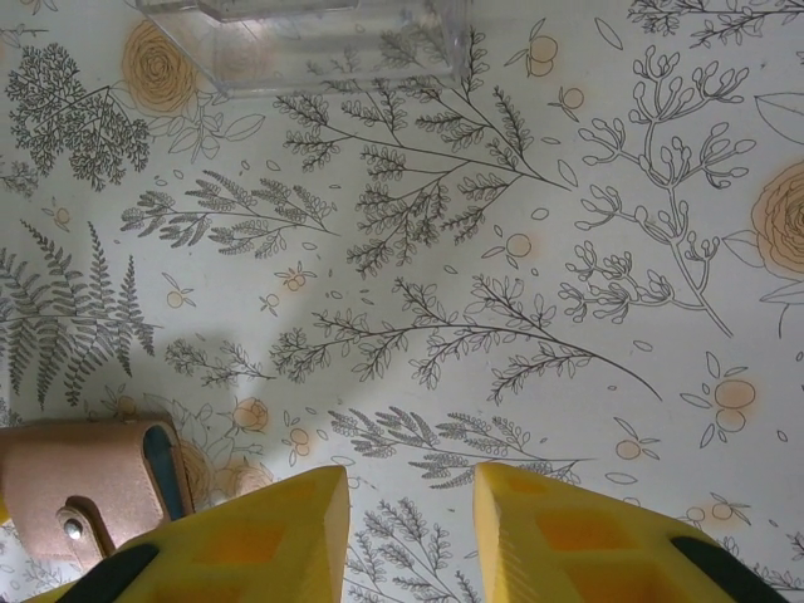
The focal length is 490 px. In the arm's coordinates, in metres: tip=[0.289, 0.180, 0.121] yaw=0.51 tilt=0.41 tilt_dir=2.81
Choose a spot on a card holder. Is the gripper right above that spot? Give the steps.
Card holder: at (84, 486)
Where the gripper would land: (483, 353)
Error right in the image ~ -0.188 m
Error up in the image ~ -0.070 m
Image right, in the arm's axes = (cos(yaw), sin(yaw)) = (cos(0.51), sin(0.51)) = (0.873, 0.488)
Image up, in the arm's axes = (-sin(yaw), cos(yaw)) = (-0.488, 0.873)
Move = error right * image right + error up * image up = -0.188 * (0.873, 0.488) + (-0.070) * (-0.488, 0.873) = (-0.130, -0.153) m
New position = tip + move = (0.289, 0.180) + (-0.130, -0.153) = (0.159, 0.027) m
Length of the move = sqrt((-0.130)**2 + (-0.153)**2) = 0.201 m
Lined up (within 0.02 m)? 0.201 >= 0.02, so no
